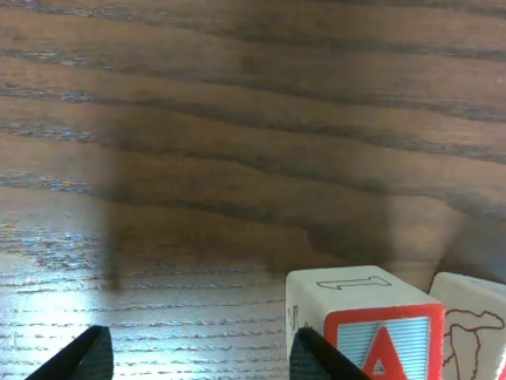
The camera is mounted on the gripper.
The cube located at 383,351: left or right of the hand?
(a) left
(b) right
b
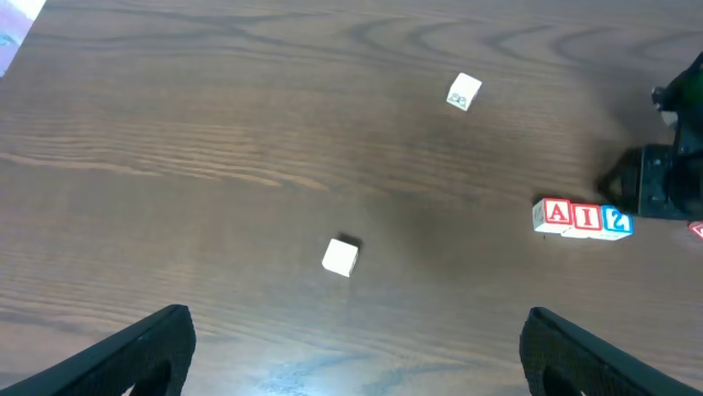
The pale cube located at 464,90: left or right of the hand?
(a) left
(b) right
b
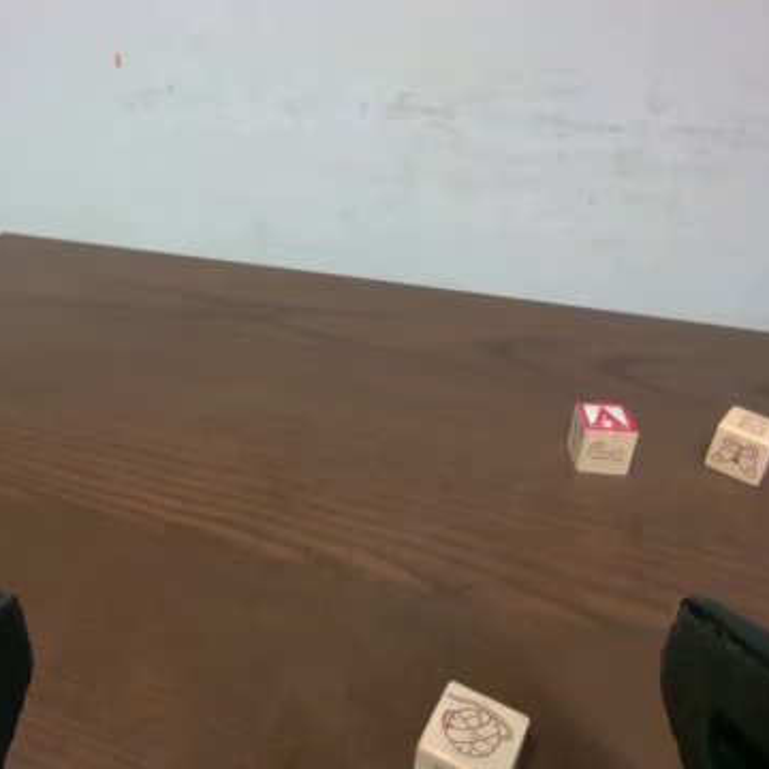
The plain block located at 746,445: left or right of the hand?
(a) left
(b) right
b
